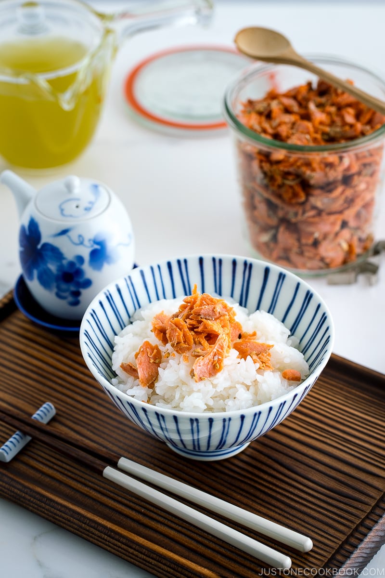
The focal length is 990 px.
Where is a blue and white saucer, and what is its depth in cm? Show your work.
Position in the image: (40, 312)
Endpoints: (13, 291), (78, 332)
Apparent size = √((78 − 13)² + (332 − 291)²) = 77 px
True size ≈ 4.4 cm
Depth = focal length × true size / apparent size = 990 × 4.4 / 77 = 56.6 cm
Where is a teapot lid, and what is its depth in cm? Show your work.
Position in the image: (72, 199)
Endpoints: (34, 203), (110, 196)
Apparent size = √((110 − 34)² + (203 − 196)²) = 76 px
True size ≈ 4.2 cm
Depth = focal length × true size / apparent size = 990 × 4.2 / 76 = 54.7 cm
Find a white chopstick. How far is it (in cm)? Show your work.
Position in the image: (220, 505)
Endpoints: (118, 462), (312, 547)
Apparent size = √((312 − 118)² + (547 − 462)²) = 212 px
True size ≈ 9.7 cm
Depth = focal length × true size / apparent size = 990 × 9.7 / 212 = 45.3 cm
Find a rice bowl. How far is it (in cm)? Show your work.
Position in the image: (226, 285)
Endpoints: (83, 356), (332, 332)
Apparent size = √((332 − 83)² + (356 − 332)²) = 250 px
True size ≈ 12.4 cm
Depth = focal length × true size / apparent size = 990 × 12.4 / 250 = 49.1 cm
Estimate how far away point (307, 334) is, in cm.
49.1
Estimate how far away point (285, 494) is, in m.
0.468
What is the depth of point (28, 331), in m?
0.569
